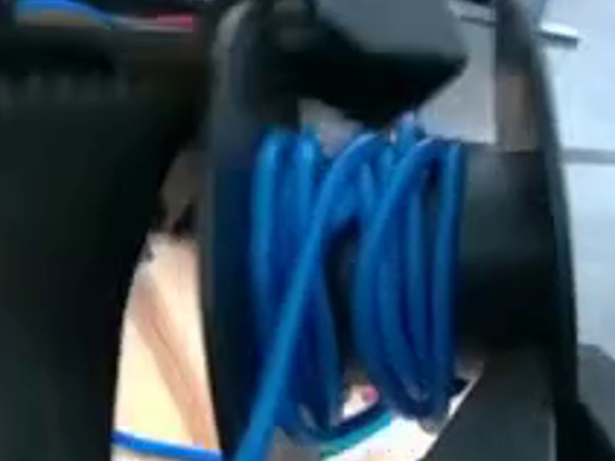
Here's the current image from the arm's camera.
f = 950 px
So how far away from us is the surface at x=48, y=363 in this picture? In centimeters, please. 9.6 centimeters.
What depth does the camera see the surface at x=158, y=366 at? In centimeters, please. 39.4 centimeters.
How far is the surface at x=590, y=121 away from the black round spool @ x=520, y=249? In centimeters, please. 309.7 centimeters.
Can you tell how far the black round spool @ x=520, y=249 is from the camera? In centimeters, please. 10.7 centimeters.
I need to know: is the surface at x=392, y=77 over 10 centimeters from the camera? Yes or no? Yes.
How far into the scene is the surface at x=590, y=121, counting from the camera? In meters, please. 3.040 meters.
